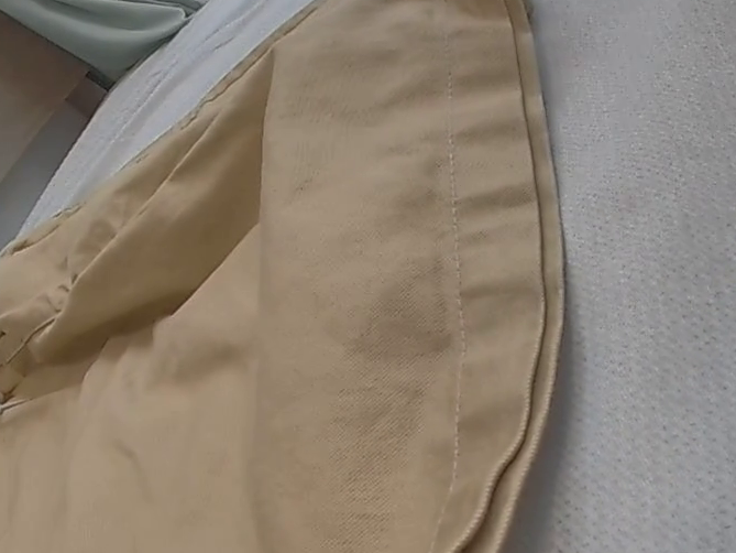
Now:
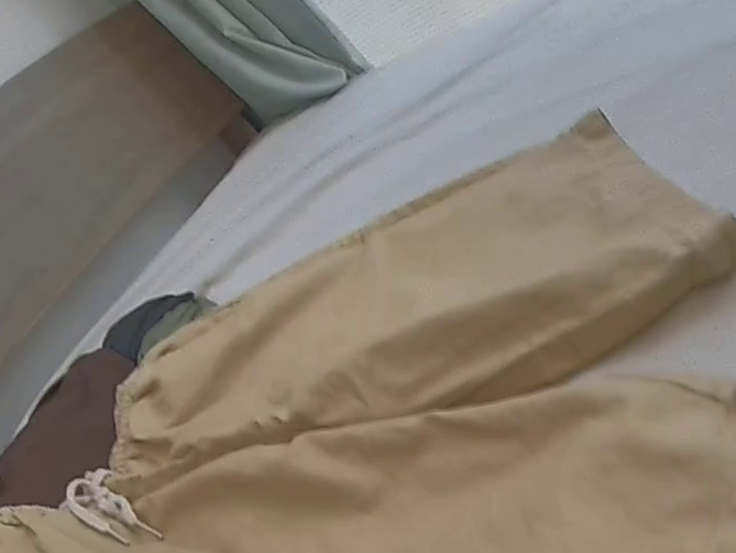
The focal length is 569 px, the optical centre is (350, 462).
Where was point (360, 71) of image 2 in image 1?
[198, 5]
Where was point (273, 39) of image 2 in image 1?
out of view
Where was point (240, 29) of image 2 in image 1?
out of view
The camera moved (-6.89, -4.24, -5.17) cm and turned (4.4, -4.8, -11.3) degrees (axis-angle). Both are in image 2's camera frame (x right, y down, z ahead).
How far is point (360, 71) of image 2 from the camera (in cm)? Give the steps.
In image 1: (198, 5)
Lens distortion: too large to triangulate
Depth by eye ≈ 113.7 cm
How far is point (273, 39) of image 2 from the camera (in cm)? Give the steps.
In image 1: out of view, so can't triangulate
Depth by eye ≈ 108.2 cm
